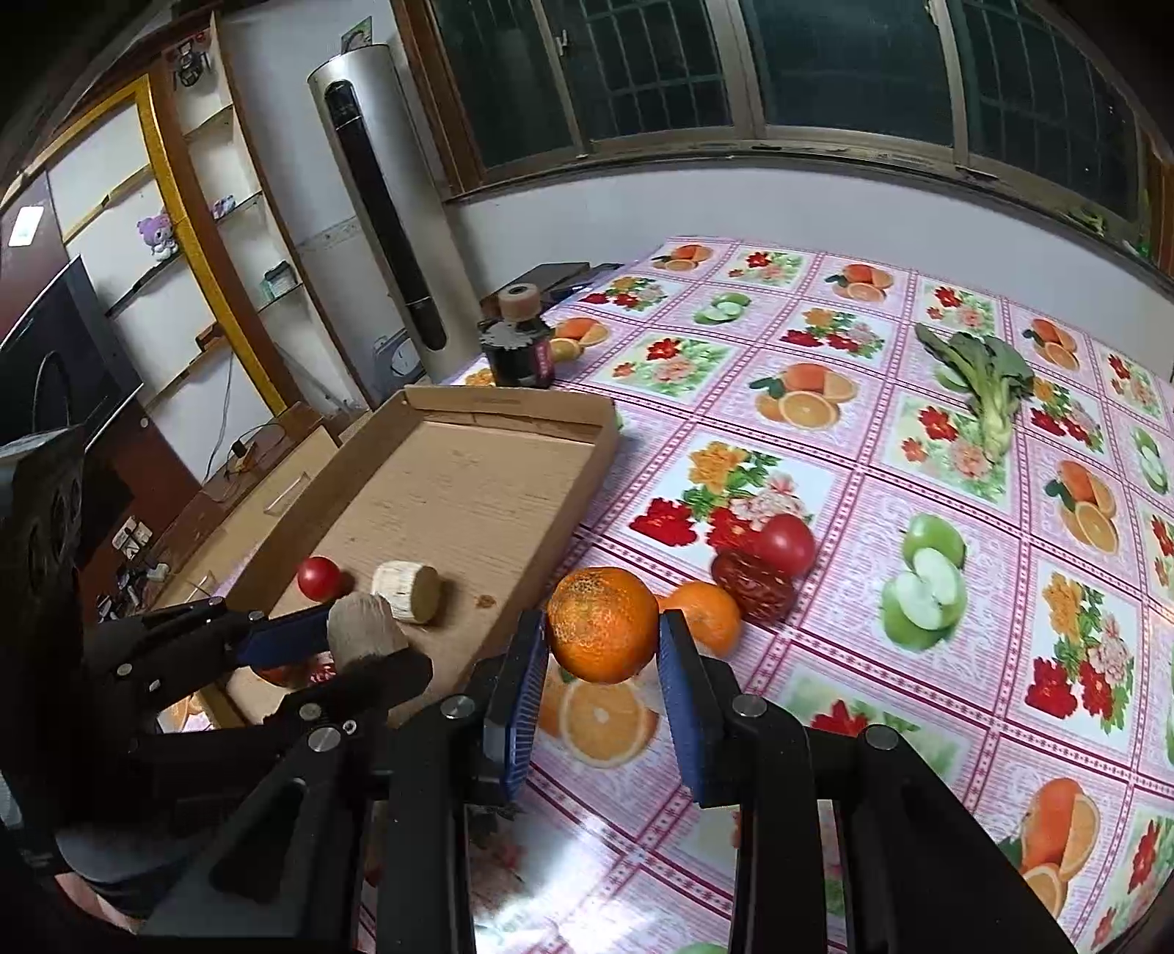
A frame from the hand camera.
Which way, left or right, should you tell someone standing in front of the camera and facing it to turn so the red tomato seen at <784, 544> is straight ahead?
Answer: left
Moving the orange seen at <601, 610> and the red tomato seen at <784, 544> only sideways so that one eclipses the other as seen from the camera, which does the eclipsing, the orange seen at <601, 610> or the red tomato seen at <784, 544>?
Answer: the orange
Someone named the side of the orange seen at <601, 610> that the red tomato seen at <784, 544> is on and got it wrong. Which side did they name, left or right?
Answer: left
